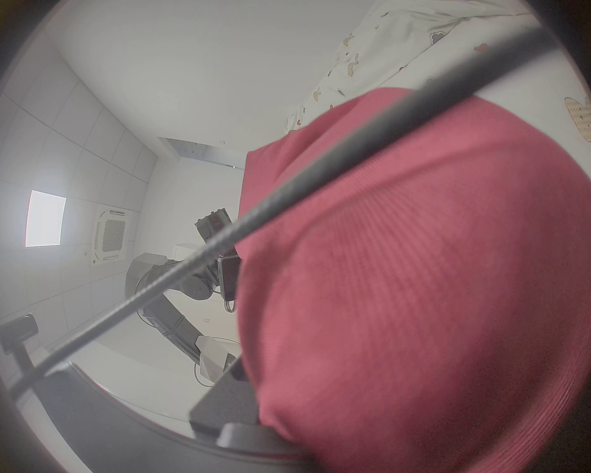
### At what distance from the camera does the surface at (167, 180) appear in cm?
254

### Of the surface at (185, 137) and the surface at (193, 314), which sits deeper in the scene?
surface at (193, 314)

### Give the depth of the surface at (161, 226) relative to the camera. Give it in cm.
243

### In this image, which is closer: the surface at (160, 137) or the surface at (166, 241)?
surface at (160, 137)

### what is distance between the surface at (193, 314) and the surface at (160, 137)
Give it in cm.
298

### depth from camera for the surface at (185, 135)
Give it in cm.
177

### How far apart are the surface at (161, 226) and the surface at (167, 180) in real space, point to point in cm?
91

### How far off is the surface at (185, 135) from the surface at (166, 241) in cm?
180

